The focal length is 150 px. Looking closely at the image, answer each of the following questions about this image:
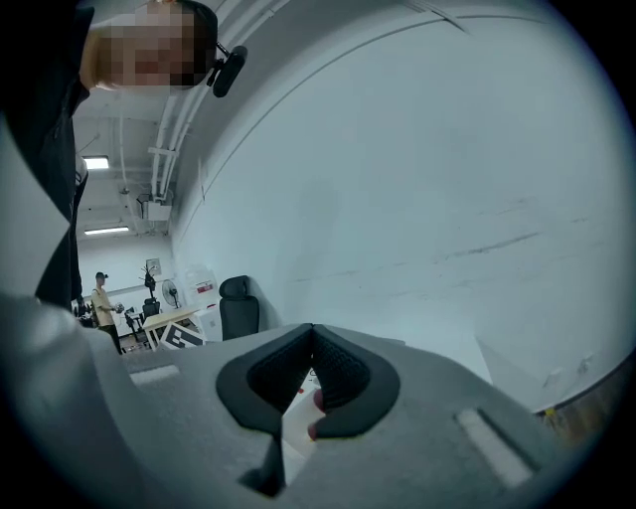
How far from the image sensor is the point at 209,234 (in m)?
1.415

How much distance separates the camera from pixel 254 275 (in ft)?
3.231

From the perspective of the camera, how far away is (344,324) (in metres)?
0.637

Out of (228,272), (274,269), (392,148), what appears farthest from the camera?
(228,272)

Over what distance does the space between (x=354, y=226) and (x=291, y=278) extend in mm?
432

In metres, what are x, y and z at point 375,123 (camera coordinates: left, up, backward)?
(-0.232, 0.496, -0.450)

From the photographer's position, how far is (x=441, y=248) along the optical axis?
1.325 ft

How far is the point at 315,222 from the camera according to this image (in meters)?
0.664

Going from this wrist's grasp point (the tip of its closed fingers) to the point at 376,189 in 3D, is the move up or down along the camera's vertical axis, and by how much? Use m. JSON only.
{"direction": "up", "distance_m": 0.282}

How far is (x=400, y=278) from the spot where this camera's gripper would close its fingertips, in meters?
0.498

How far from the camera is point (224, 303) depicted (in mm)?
1094

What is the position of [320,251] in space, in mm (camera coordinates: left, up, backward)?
(-24, 6, -668)

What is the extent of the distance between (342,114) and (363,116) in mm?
101

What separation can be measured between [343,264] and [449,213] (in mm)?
430

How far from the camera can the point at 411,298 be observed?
18.59 inches

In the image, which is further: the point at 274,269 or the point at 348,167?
the point at 274,269

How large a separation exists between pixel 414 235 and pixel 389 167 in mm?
254

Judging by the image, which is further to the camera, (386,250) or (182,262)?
(182,262)

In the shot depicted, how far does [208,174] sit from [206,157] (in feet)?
0.972

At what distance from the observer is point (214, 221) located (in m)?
1.306

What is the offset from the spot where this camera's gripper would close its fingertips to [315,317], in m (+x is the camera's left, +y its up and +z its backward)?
(-0.009, -0.279, -0.621)

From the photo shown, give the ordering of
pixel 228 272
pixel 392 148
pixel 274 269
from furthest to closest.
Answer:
pixel 228 272 > pixel 274 269 > pixel 392 148

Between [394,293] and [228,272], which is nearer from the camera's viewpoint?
[394,293]

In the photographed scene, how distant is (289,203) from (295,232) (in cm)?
15.2

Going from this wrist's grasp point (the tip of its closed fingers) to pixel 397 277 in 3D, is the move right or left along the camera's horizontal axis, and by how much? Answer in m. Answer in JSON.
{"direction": "right", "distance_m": 0.302}

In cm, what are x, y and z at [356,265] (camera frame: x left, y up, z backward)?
(-16.4, -5.4, -58.3)

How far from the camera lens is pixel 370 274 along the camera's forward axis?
0.554 meters
